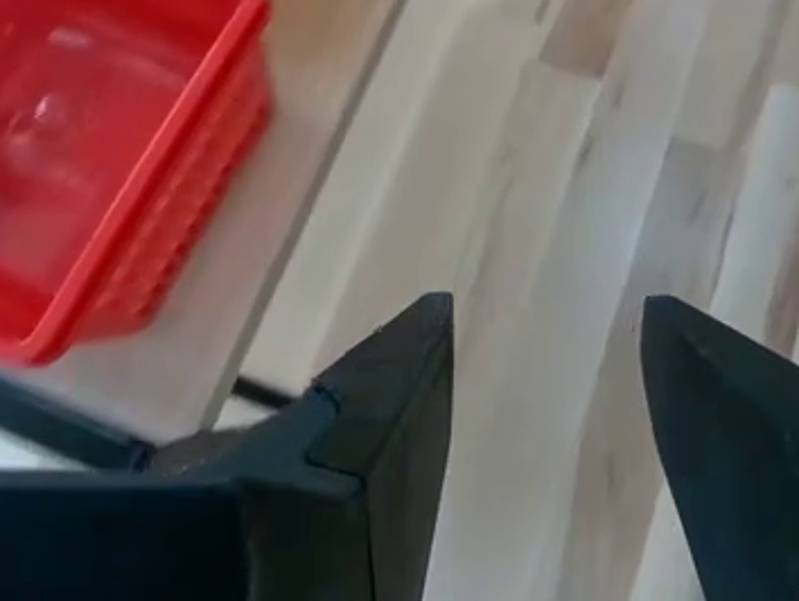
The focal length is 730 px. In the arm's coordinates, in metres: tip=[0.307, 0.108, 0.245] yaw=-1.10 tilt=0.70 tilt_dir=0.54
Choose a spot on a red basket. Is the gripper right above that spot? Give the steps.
Red basket: at (21, 82)
Where the gripper would land: (547, 426)
Offset right in the picture: about -0.184 m
Offset up in the picture: about 0.107 m
Picture right, in the arm's axes = (cos(yaw), sin(yaw)) = (cos(-1.10), sin(-1.10)) = (0.454, -0.891)
Picture up, in the arm's axes = (-sin(yaw), cos(yaw)) = (0.891, 0.454)
Move = offset right * picture right + offset up * picture up = -0.184 * (0.454, -0.891) + 0.107 * (0.891, 0.454) = (0.012, 0.213) m
Goal = tip + move = (0.307, 0.108) + (0.012, 0.213) = (0.319, 0.321) m
Length of the move = sqrt(0.012^2 + 0.213^2) = 0.213 m
Lined up (within 0.02 m)? 0.213 >= 0.02, so no
